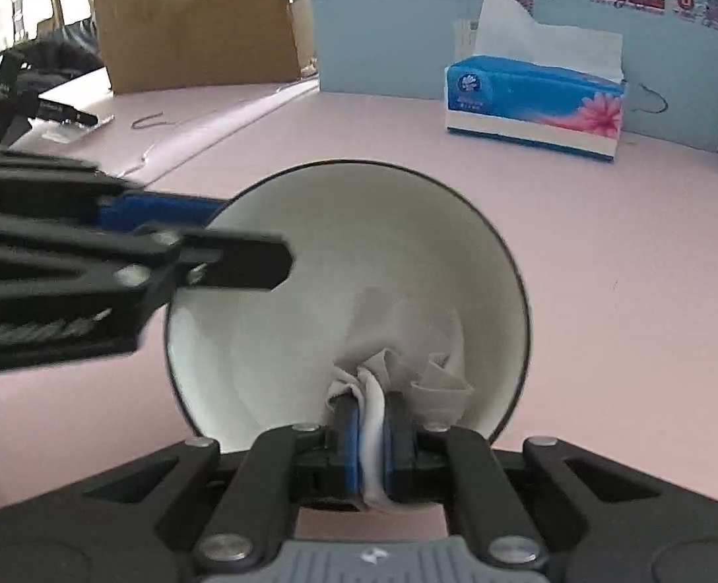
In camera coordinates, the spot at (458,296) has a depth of 0.14 meters.
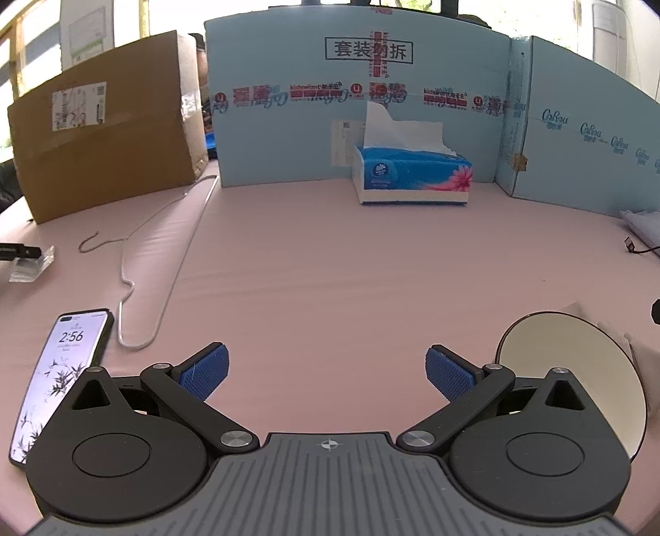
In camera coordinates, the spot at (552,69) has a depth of 0.29 meters.
